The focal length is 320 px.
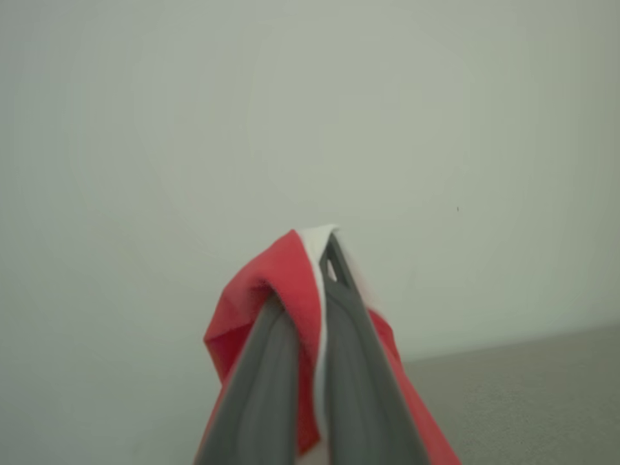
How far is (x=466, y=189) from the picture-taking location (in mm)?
549

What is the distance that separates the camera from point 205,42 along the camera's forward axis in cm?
42.9

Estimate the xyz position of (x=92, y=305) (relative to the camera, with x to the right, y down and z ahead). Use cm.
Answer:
(-33.6, 11.3, 48.2)

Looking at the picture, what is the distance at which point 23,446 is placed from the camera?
1.683 ft

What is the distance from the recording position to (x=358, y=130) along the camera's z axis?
494mm

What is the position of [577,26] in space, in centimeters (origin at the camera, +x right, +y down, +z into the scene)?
(43.9, -33.7, 51.7)

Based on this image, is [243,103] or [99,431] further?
[99,431]

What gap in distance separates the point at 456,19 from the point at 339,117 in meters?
0.231

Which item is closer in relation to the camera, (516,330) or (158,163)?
(158,163)

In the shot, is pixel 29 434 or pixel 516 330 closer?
pixel 29 434

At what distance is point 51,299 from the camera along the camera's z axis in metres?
0.468

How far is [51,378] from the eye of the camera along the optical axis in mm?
496

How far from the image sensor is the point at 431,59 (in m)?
0.489

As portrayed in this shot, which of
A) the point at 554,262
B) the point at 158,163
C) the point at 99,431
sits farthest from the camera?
the point at 554,262

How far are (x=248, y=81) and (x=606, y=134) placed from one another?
631 millimetres

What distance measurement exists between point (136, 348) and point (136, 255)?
0.160 meters

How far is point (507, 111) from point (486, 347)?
43.5 cm

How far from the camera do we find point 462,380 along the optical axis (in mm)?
467

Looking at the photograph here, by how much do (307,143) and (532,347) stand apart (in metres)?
0.521

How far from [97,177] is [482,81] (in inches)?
23.68

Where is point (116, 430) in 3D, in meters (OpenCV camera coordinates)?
(-0.338, 0.347, 0.541)

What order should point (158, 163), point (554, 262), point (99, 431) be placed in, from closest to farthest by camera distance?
point (158, 163)
point (99, 431)
point (554, 262)

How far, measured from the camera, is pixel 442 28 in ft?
1.579
